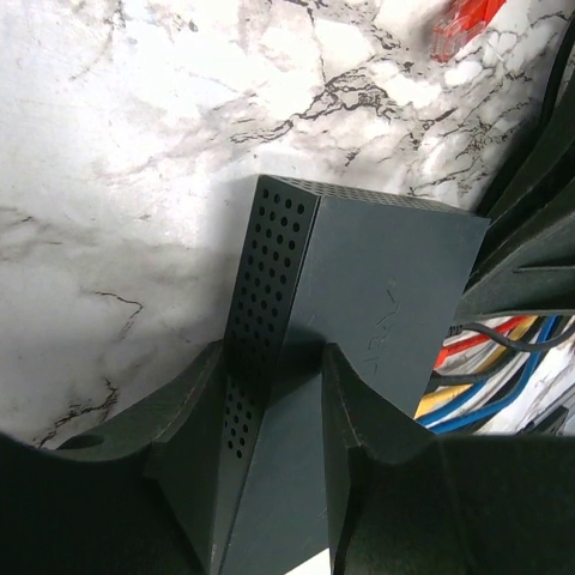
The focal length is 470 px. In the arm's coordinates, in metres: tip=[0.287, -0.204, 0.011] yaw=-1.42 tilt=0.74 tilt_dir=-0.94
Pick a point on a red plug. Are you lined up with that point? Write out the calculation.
Red plug: pixel (470, 24)
Spot straight below the gripper: (272, 353)
Offset right in the image ≈ 0.097 m
Offset up in the image ≈ 0.088 m
Image right, in the arm's axes = (cos(yaw), sin(yaw)) = (cos(-1.42), sin(-1.42)) = (0.150, -0.989)
Image up, in the arm's axes = (-sin(yaw), cos(yaw)) = (0.989, 0.150)
Move = offset right · image right + offset up · image up = 0.097 · (0.150, -0.989) + 0.088 · (0.989, 0.150) = (0.102, -0.083) m
New position = tip + move = (0.287, -0.204) + (0.102, -0.083) = (0.389, -0.287) m
Distance to move = √(0.102² + (-0.083)²) = 0.132 m
Lined up (within 0.02 m)? 0.132 ≥ 0.02, so no
